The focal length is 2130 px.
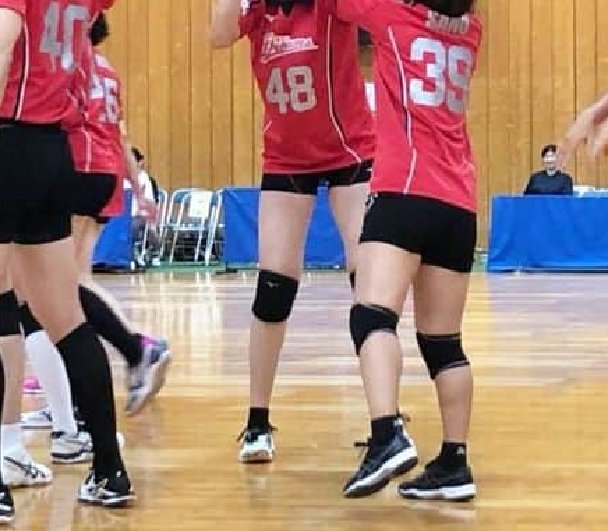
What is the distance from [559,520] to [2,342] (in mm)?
1985

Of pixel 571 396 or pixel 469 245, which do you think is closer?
pixel 469 245

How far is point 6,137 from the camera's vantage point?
6031 millimetres

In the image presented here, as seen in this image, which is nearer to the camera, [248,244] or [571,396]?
[571,396]

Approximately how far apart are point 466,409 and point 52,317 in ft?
4.36

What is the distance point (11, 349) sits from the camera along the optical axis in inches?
277

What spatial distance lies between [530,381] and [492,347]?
202cm

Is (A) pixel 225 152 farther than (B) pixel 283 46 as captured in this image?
Yes

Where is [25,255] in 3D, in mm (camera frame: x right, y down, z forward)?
(-814, -29, 6244)

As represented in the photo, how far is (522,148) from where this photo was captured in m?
24.8

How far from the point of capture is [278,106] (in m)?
7.47

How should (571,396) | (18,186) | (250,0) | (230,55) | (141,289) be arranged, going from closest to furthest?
(18,186) < (250,0) < (571,396) < (141,289) < (230,55)

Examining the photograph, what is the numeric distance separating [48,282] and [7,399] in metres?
0.87

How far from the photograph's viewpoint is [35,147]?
6057 millimetres

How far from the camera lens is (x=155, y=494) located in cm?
669

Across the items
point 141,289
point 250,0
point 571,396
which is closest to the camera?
point 250,0

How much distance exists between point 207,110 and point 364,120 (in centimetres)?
1797

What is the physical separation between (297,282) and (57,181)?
1.53 metres

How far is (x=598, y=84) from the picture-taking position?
24449 mm

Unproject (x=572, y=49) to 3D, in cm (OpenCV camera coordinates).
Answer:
(310, -249, 2444)

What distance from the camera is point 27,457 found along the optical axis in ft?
23.0

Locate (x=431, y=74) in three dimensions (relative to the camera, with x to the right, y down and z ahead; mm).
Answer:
(391, -584, 6489)

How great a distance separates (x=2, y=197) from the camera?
6009mm
